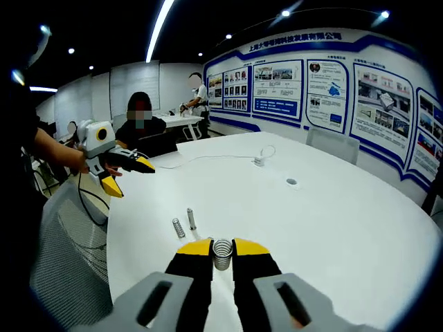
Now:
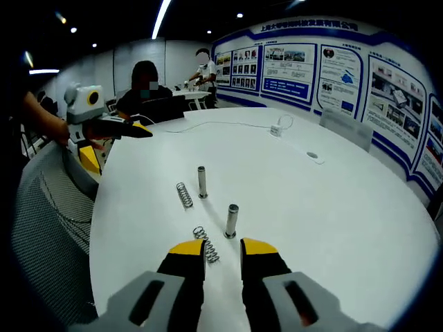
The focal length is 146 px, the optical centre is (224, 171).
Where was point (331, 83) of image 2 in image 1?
[319, 97]
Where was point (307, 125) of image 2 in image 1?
[293, 147]
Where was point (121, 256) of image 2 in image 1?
[134, 273]
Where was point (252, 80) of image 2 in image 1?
[243, 101]
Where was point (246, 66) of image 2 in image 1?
[237, 87]
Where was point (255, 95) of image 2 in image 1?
[246, 116]
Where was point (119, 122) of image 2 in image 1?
moved
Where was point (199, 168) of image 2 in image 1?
[188, 209]
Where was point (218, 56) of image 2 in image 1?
[210, 78]
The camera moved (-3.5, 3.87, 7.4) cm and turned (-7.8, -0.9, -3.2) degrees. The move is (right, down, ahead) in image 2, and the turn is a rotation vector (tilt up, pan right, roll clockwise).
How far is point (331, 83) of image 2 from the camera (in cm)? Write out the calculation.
In image 1: (319, 97)
Lens distortion: too large to triangulate
Estimated depth: about 133.6 cm
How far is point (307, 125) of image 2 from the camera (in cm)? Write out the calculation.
In image 1: (293, 147)
Lens distortion: too large to triangulate
Estimated depth: about 76.0 cm
